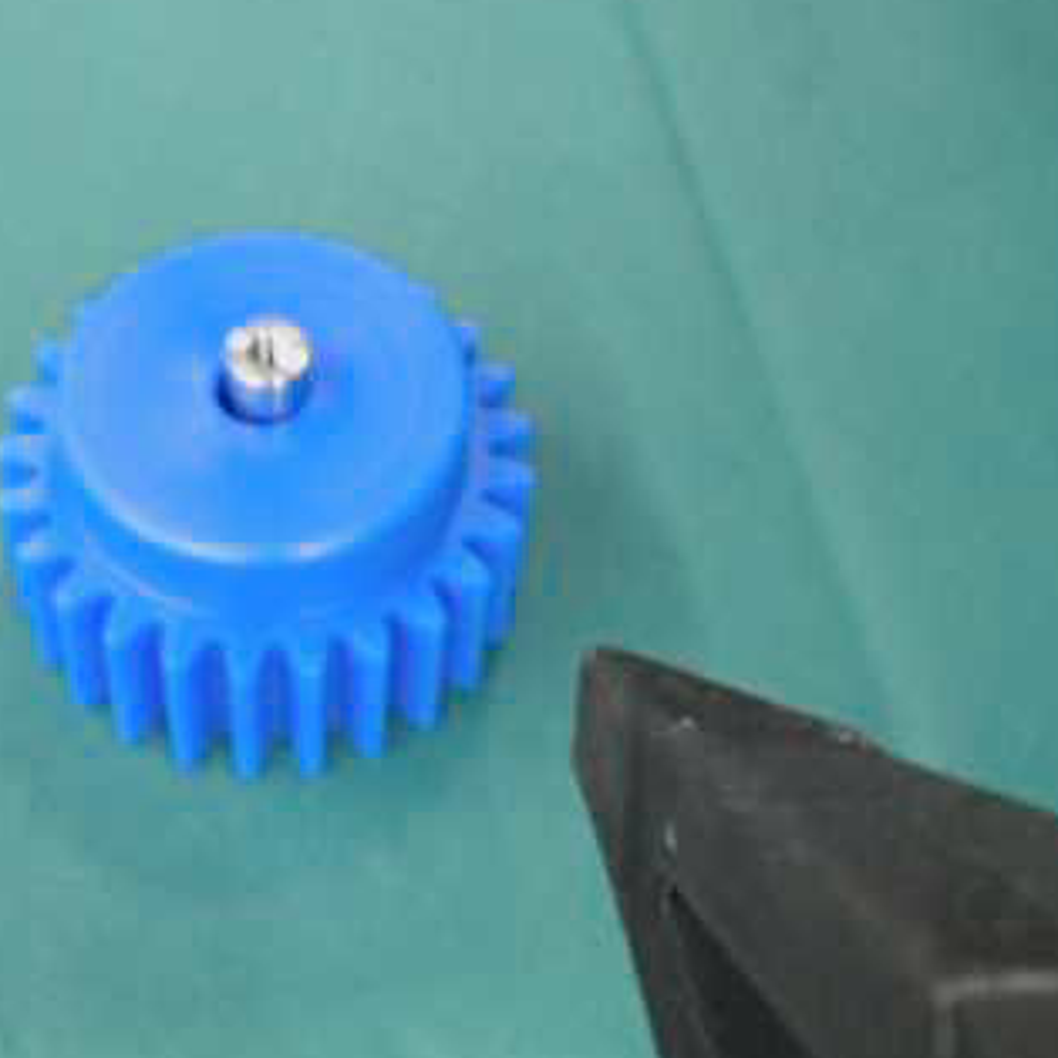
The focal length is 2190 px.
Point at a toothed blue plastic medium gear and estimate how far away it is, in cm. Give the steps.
Position in the image: (264, 476)
Opposite edges: (264, 234), (264, 763)
Span in the image = 763 − 234 = 529 px
Actual span ≈ 7.8 cm
Distance = focal length × actual span ÷ span in the image = 2190 × 7.8 ÷ 529 = 32.3 cm
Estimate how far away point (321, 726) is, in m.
0.313
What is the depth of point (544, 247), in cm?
37.7
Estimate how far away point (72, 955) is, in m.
0.310
